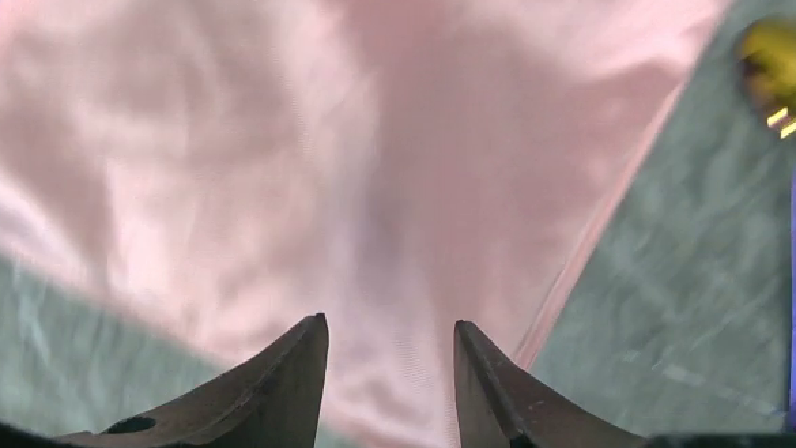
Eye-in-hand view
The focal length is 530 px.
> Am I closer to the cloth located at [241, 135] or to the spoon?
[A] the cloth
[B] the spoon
A
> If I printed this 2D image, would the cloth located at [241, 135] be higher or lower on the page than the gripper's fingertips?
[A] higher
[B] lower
A
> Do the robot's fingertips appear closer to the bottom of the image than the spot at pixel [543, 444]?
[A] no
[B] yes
A
